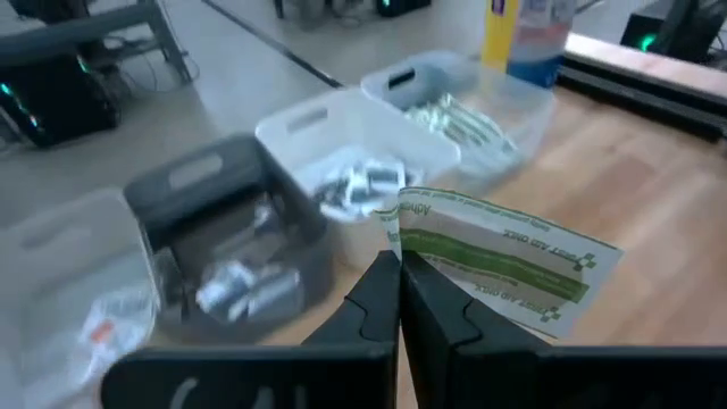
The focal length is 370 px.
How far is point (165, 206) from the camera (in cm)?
39.3
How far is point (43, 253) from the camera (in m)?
0.349
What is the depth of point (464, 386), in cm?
5.6
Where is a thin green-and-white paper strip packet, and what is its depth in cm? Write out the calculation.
Position in the image: (528, 266)
Endpoints: (383, 211), (595, 296)
Size in pixels = √((595 − 383)² + (296 − 211)²) = 228 px
Actual size ≈ 7.1 cm
Distance = focal length × actual size ÷ size in pixels = 370 × 7.1 ÷ 228 = 11.5 cm
